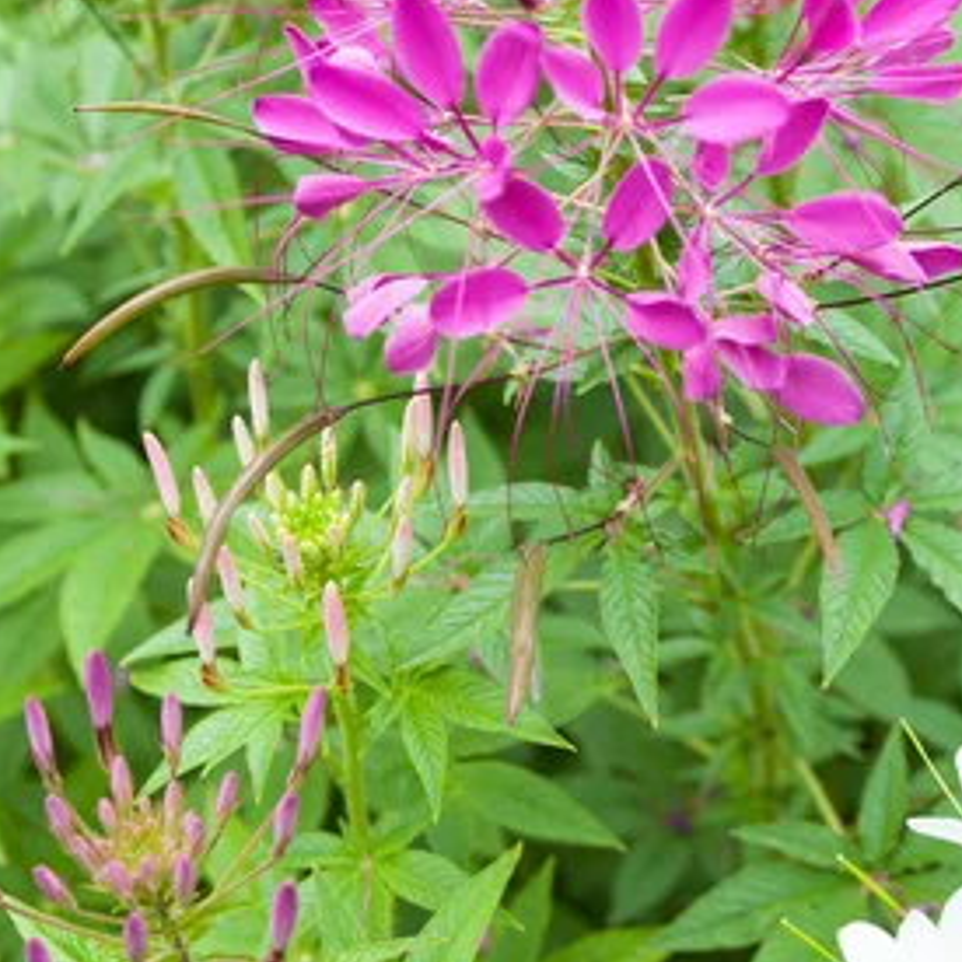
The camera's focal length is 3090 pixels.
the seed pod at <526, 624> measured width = 0.5cm
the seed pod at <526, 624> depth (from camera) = 64.7cm
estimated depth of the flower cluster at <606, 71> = 63.7cm
